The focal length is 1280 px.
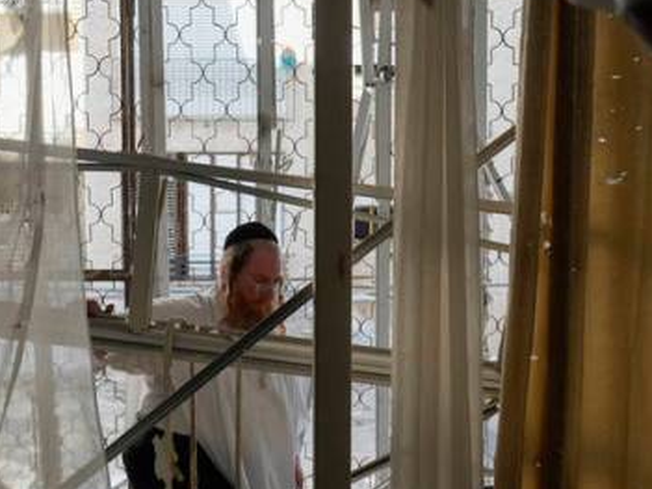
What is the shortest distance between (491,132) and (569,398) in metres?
2.59

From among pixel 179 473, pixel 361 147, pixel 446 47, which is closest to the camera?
pixel 446 47

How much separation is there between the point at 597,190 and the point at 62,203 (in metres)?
1.23

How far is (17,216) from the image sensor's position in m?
2.17

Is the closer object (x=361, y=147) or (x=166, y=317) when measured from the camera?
(x=166, y=317)

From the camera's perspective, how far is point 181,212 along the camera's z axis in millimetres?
4844

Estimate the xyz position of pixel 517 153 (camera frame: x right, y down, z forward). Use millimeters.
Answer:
(413, -194, 2846)

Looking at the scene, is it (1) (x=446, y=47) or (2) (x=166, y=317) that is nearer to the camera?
(1) (x=446, y=47)

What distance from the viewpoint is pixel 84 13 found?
480cm

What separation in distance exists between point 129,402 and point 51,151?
192 cm

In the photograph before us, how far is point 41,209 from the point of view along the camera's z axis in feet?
7.12

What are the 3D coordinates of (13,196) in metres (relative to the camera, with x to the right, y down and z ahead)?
(-0.53, -0.08, 2.17)

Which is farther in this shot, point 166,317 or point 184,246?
point 184,246

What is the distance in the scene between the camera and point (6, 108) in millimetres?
2204

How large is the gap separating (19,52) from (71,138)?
17 cm

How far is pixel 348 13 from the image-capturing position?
2.72m

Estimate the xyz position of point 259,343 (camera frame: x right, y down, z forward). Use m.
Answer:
(-0.15, 0.23, 2.91)

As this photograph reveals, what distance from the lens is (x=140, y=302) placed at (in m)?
2.84

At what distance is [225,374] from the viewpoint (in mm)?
3417

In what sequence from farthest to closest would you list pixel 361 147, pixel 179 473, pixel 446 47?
1. pixel 361 147
2. pixel 179 473
3. pixel 446 47

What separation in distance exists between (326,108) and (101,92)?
2.26m

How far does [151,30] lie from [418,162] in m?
2.32

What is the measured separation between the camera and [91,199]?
4.76 meters
